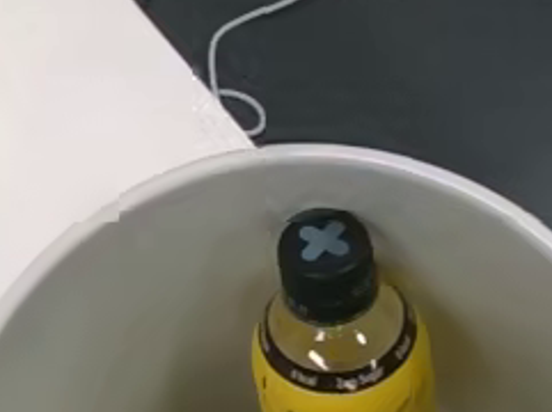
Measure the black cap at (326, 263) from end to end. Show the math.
Physical size: about 3.6 cm
Opposite edges: (318, 208), (335, 321)
Size in pixels = sqrt((335 - 318)^2 + (321 - 208)^2) = 114 px
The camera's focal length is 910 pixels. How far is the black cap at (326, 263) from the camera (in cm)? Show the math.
Depth = focal length * physical size / size in pixels = 910 * 3.6 / 114 = 28.7 cm
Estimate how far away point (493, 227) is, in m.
0.255
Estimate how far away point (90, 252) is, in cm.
28.1
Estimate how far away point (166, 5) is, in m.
1.470
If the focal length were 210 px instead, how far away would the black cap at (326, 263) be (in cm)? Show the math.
Depth = focal length * physical size / size in pixels = 210 * 3.6 / 114 = 6.6 cm
